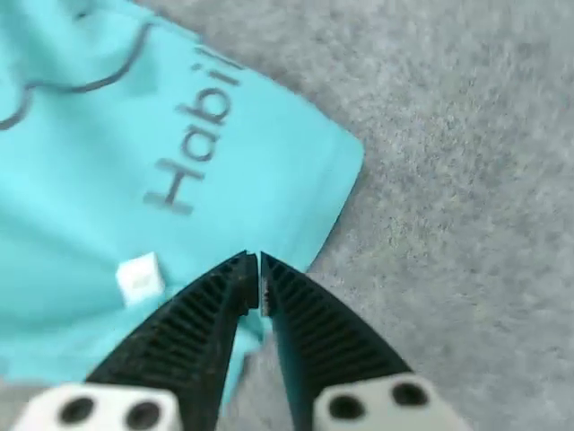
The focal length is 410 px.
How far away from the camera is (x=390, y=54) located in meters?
0.182

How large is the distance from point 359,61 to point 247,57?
5.0cm

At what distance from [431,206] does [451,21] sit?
84 mm

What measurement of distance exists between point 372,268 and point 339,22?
0.369ft

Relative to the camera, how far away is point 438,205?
0.196 metres

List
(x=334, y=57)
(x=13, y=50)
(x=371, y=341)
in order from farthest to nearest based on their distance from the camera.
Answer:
(x=334, y=57)
(x=13, y=50)
(x=371, y=341)

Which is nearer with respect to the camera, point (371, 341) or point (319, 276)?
point (371, 341)

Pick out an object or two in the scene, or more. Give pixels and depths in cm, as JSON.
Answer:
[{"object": "teal shirt", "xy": [135, 180], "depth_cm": 15.8}]

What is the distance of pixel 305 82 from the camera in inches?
7.07

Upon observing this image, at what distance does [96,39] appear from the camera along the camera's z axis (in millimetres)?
156

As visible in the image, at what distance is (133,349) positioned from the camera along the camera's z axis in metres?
0.089

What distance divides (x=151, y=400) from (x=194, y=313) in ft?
0.093

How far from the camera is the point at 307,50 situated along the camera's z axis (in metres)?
0.178

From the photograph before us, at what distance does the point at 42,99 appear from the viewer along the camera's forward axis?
152mm

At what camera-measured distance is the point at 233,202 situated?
0.165 m

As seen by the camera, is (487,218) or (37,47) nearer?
(37,47)

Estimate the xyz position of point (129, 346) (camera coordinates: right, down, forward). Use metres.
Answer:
(-0.033, 0.030, 0.090)

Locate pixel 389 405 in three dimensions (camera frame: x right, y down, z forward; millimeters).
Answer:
(19, 36, 74)
